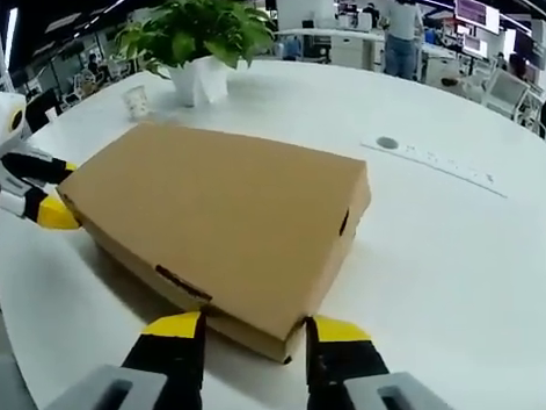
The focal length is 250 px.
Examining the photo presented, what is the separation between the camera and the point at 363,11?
3684 mm

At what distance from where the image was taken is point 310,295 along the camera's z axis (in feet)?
0.337

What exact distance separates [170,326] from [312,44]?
4458 mm

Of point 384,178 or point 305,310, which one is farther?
point 384,178

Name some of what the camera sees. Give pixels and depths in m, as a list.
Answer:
- small paper cup (138, 101): 0.544 m
- potted plant (194, 38): 0.401 m

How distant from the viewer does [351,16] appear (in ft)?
12.315

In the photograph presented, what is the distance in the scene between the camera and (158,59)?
1.502 ft

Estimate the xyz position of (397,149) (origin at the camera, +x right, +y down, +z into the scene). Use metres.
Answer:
(0.212, -0.093, 0.371)

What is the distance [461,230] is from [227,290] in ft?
0.952

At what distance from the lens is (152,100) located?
0.690 m

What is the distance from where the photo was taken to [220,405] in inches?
5.33

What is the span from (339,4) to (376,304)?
20.892ft

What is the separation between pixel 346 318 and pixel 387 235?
108mm

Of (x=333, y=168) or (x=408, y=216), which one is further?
(x=408, y=216)

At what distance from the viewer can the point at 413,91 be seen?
635mm

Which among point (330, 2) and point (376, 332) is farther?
point (330, 2)

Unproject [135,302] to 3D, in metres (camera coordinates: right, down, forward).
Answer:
(-0.135, 0.098, 0.200)

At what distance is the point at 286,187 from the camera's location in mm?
154
